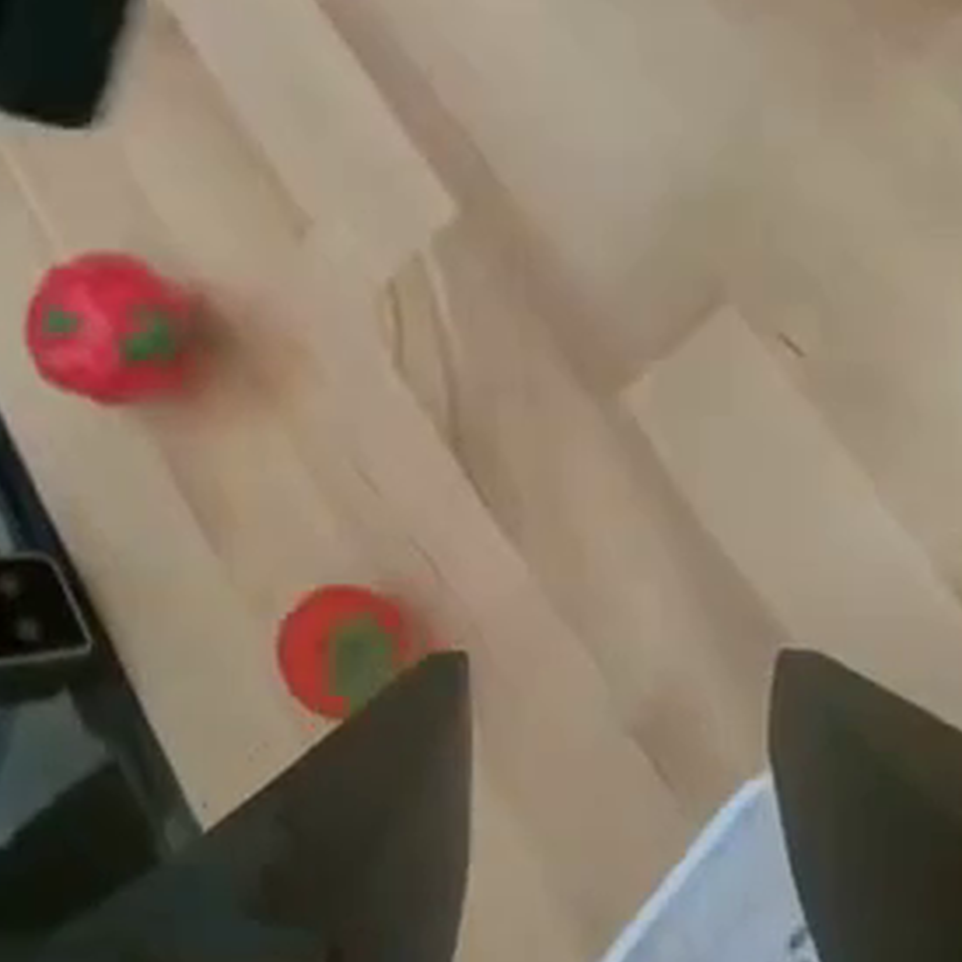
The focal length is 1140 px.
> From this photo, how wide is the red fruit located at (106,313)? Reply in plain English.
The red fruit located at (106,313) is roughly 5.4 centimetres across.
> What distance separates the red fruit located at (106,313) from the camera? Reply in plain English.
In this image, the depth of the red fruit located at (106,313) is roughly 35.7 centimetres.
